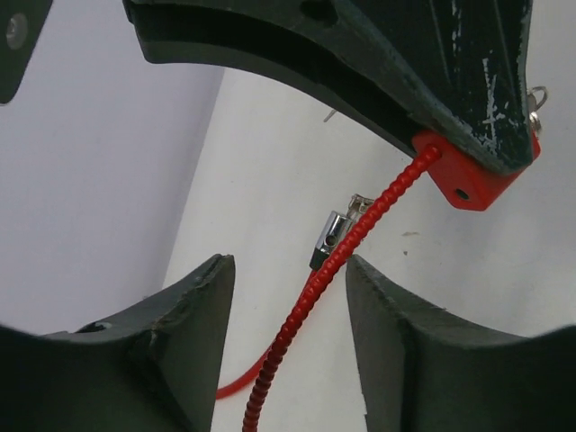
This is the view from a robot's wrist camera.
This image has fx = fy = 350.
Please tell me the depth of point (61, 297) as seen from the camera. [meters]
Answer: 0.580
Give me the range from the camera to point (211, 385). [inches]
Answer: 4.5
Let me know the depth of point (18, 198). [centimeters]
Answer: 52.8
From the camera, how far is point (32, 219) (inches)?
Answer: 21.4
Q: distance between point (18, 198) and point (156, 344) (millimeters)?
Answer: 601
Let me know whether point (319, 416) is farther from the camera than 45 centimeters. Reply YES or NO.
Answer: NO
